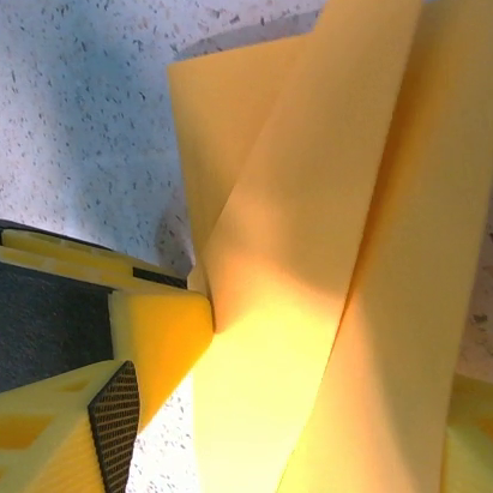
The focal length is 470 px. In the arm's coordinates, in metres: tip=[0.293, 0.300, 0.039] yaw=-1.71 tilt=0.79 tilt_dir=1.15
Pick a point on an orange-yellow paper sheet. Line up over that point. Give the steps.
Orange-yellow paper sheet: at (278, 256)
Where the gripper would land: (320, 343)
Gap right in the image ≈ -0.013 m
Gap up in the image ≈ 0.018 m
Image right, in the arm's axes = (cos(yaw), sin(yaw)) = (cos(-1.71), sin(-1.71)) = (-0.139, -0.990)
Image up, in the arm's axes = (-sin(yaw), cos(yaw)) = (0.990, -0.139)
Move = gap right × image right + gap up × image up = -0.013 × (-0.139, -0.990) + 0.018 × (0.990, -0.139) = (0.020, 0.010) m
Target = tip + move = (0.293, 0.300) + (0.020, 0.010) = (0.313, 0.310) m
Distance to move = √(0.020² + 0.010²) = 0.022 m
Already lined up (within 0.02 m)? 0.022 ≥ 0.02, so no
